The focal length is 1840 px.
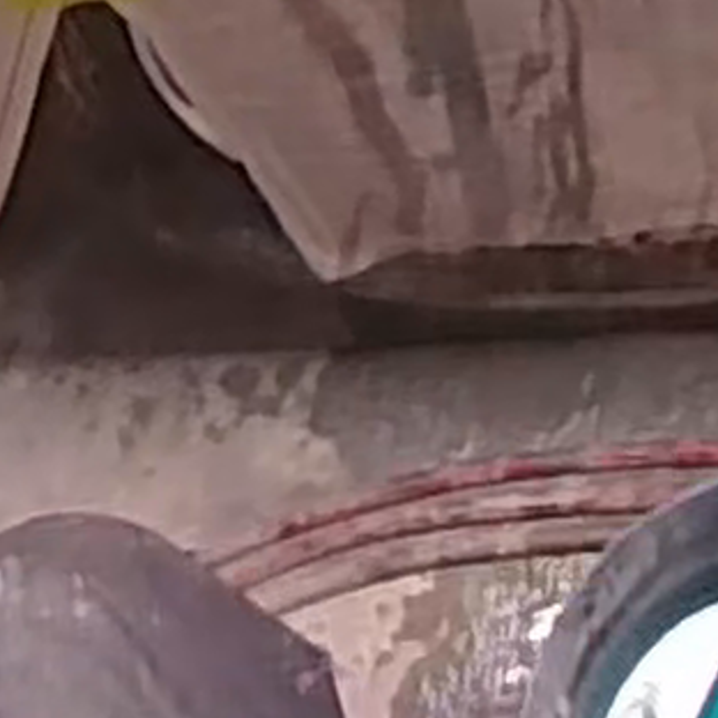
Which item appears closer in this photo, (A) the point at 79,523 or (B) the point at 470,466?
(A) the point at 79,523

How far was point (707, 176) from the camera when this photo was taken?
0.833m

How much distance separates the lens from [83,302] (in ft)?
3.476

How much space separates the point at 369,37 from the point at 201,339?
36.1 cm

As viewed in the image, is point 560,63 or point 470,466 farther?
point 470,466

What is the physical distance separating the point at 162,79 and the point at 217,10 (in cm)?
6.6

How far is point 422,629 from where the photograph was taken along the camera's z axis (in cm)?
97.5

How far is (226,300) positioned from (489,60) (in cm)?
33.0

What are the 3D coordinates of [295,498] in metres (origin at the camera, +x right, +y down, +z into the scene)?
(-0.033, 0.074, 1.006)

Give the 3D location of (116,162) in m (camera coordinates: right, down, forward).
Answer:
(-0.106, -0.086, 0.814)

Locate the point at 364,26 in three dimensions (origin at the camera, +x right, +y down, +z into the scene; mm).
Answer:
(2, -129, 709)

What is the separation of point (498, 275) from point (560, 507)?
132 millimetres

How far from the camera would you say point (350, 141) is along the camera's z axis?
2.618 feet

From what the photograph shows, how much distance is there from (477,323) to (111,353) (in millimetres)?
209

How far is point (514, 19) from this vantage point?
69.9 cm

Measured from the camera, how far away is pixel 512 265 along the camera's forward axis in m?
0.922

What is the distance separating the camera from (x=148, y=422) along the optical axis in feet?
3.404

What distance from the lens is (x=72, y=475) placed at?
103.2 cm

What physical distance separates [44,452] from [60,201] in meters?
0.226

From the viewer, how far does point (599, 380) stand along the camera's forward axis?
3.331 ft
